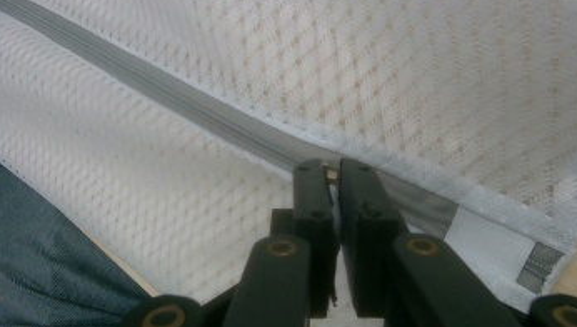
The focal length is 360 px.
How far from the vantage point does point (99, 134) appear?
7.76 inches

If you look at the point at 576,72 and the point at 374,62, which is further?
the point at 374,62

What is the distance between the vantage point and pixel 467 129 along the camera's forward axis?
0.112m

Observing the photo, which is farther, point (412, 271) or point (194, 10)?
point (194, 10)

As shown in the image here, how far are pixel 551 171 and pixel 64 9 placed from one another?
0.846 feet

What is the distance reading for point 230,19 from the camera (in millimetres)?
167

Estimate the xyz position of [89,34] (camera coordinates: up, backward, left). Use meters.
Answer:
(0.074, -0.210, 0.115)

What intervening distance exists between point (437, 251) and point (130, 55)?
18.7cm

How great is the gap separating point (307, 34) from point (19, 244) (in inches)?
10.37

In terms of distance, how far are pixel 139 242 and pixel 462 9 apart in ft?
0.578

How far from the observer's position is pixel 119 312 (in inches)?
10.47

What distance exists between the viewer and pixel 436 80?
0.120 meters

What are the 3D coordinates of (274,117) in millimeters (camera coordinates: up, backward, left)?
(20, -159, 6)

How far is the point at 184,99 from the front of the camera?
0.179m

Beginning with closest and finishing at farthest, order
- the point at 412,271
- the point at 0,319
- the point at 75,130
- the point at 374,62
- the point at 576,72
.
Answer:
the point at 412,271 < the point at 576,72 < the point at 374,62 < the point at 75,130 < the point at 0,319

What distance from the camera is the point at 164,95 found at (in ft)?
0.604

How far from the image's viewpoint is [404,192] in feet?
0.404

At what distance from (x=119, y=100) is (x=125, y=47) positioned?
1.23 inches

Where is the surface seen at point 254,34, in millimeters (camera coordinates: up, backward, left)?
(58, -163, 15)

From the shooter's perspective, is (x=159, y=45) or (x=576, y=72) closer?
(x=576, y=72)

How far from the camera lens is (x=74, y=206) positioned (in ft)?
0.664

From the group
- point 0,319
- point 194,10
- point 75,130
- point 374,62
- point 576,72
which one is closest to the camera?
point 576,72

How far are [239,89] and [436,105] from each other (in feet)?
0.287
